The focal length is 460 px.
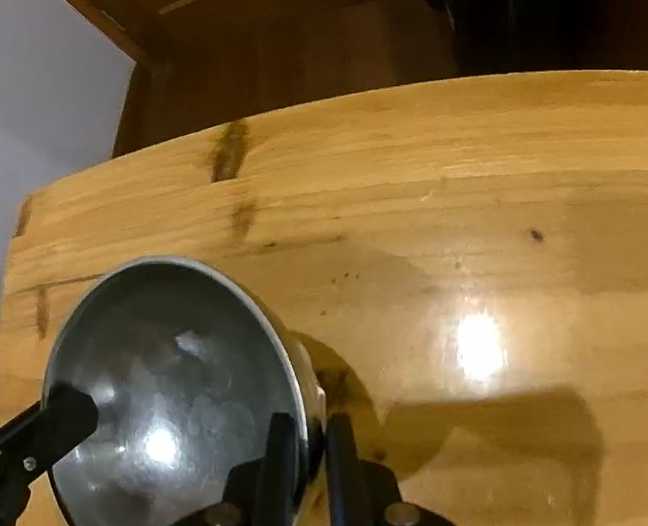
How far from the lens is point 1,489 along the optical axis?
0.318 ft

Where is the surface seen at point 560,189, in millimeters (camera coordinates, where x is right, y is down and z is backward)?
(110, -36, -190)

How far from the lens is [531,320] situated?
7.06 inches

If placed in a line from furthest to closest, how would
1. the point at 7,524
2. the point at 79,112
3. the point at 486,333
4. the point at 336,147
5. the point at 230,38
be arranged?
the point at 230,38 → the point at 79,112 → the point at 336,147 → the point at 486,333 → the point at 7,524

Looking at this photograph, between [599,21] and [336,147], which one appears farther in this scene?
[599,21]

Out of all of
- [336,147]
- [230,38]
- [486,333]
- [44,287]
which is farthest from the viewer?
[230,38]

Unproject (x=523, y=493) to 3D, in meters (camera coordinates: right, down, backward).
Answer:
(0.085, 0.094, -0.159)

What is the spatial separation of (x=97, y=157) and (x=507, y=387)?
124.4 cm

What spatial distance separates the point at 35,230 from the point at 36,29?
98.4 cm

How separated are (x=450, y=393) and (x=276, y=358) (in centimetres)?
8.8

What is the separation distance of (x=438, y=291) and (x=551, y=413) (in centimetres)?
7.4

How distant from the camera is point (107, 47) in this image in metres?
1.168

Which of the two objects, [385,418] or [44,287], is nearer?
[385,418]

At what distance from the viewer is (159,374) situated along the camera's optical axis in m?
0.152

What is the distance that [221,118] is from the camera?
3.887 ft

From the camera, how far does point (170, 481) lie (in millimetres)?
143

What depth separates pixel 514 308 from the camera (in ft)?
0.601

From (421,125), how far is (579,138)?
81 mm

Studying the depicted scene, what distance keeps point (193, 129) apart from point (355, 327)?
1.152m

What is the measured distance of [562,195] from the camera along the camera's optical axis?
0.189 m

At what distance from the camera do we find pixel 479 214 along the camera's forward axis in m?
0.200

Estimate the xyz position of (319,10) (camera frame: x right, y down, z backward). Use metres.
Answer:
(-0.006, -0.742, -1.181)

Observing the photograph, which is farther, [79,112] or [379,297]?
[79,112]
